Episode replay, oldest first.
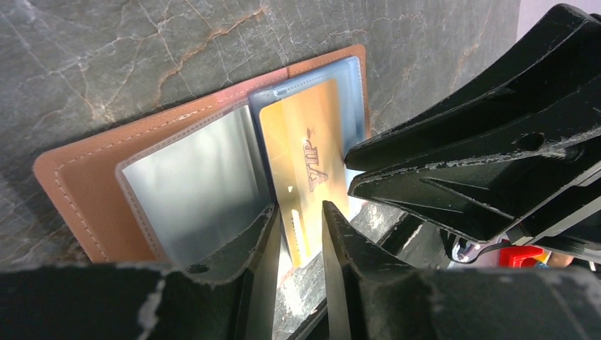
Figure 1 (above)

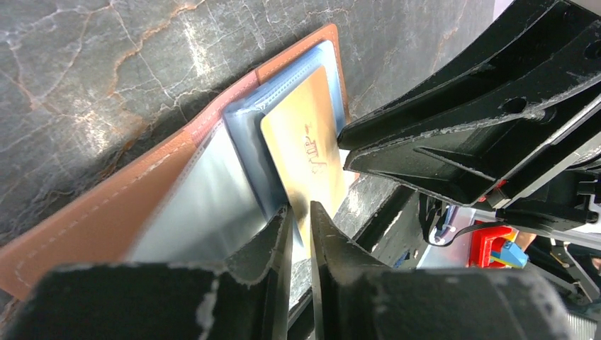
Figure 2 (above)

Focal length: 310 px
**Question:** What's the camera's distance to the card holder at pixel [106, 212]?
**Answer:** Around 3.6 inches.

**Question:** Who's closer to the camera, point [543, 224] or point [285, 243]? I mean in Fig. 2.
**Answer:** Point [285, 243].

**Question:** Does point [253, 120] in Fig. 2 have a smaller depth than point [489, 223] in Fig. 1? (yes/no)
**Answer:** Yes.

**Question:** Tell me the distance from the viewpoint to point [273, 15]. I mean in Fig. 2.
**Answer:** Around 5.3 inches.

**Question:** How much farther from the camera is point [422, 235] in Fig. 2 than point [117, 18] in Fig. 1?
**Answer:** 11.1 inches.

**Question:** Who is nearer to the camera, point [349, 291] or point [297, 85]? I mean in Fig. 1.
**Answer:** Point [349, 291].

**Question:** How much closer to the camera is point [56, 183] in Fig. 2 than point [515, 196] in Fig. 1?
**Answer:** 2.6 inches.

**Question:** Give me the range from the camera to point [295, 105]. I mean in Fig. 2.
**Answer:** Around 5.2 inches.

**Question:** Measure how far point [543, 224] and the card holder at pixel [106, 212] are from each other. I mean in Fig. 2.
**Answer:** Around 15.8 inches.

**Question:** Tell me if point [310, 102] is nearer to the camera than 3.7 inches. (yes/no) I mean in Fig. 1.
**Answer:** No.

